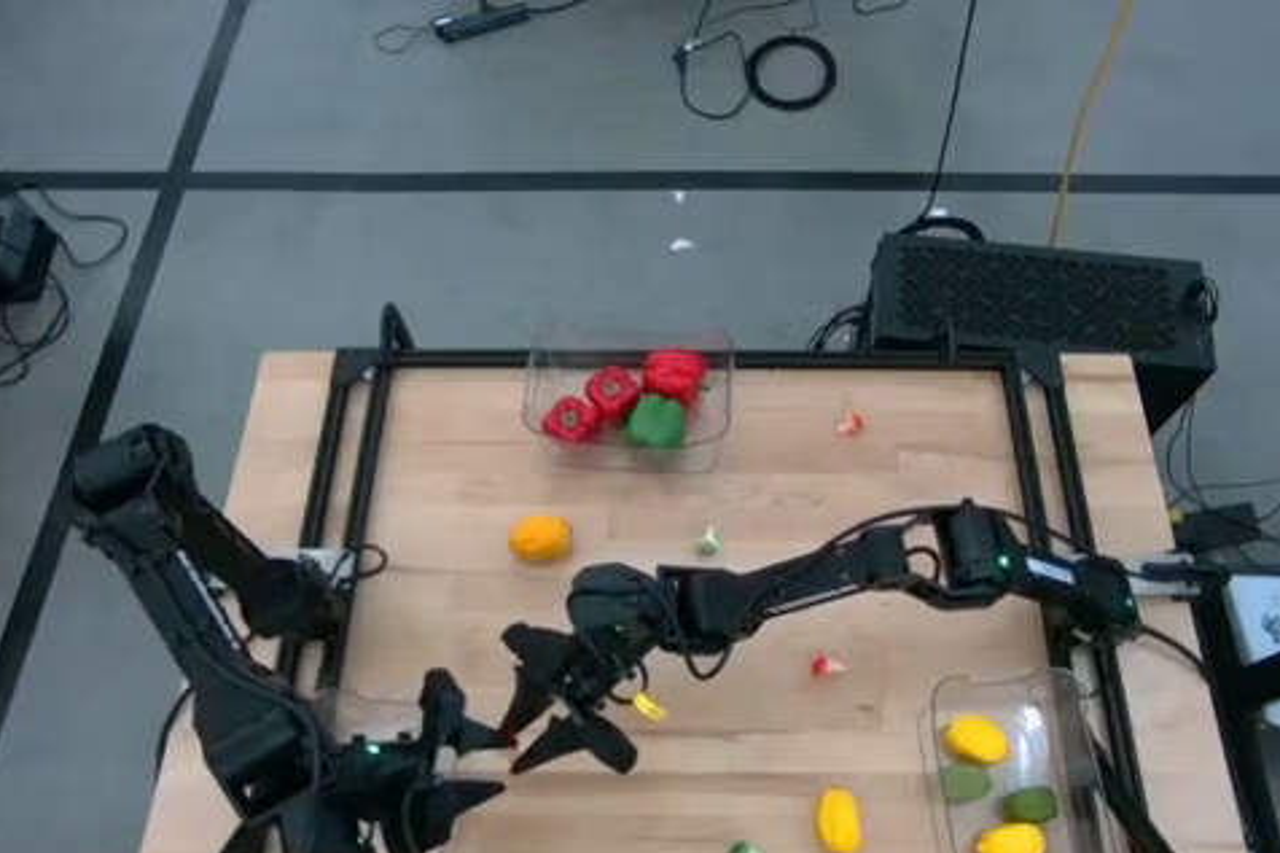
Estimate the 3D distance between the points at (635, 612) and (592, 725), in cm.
11.1
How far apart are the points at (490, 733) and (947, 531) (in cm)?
45.0
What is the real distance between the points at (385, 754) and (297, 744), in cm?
9.5
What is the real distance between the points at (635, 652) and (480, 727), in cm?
15.8
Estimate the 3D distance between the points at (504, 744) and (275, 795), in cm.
20.3
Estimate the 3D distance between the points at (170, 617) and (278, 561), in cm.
27.2
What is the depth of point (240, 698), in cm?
63.3
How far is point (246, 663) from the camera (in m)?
0.655
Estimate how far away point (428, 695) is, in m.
0.735
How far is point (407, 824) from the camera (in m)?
0.690
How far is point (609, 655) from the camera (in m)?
0.803
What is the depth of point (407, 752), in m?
0.733
